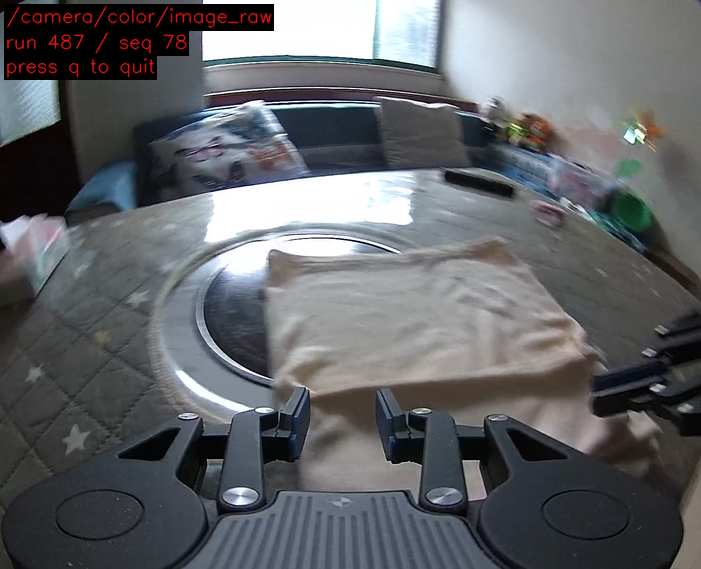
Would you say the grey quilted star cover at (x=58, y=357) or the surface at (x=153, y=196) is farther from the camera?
It's the surface at (x=153, y=196).
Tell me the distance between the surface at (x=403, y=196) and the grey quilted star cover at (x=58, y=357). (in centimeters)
Roughly 52.1 cm in a straight line.
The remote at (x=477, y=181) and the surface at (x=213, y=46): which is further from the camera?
That would be the surface at (x=213, y=46).
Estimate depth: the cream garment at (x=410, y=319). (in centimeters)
Somewhere near 29.3 cm.
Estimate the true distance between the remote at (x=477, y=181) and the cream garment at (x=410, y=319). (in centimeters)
approx 49.5 cm
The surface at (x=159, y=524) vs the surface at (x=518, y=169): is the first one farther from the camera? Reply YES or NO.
NO.
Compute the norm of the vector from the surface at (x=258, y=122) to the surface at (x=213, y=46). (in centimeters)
Looks like 118.0 cm.
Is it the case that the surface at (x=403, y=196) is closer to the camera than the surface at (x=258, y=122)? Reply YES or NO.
YES.
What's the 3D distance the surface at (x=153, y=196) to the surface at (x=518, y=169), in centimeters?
About 215.9 cm.
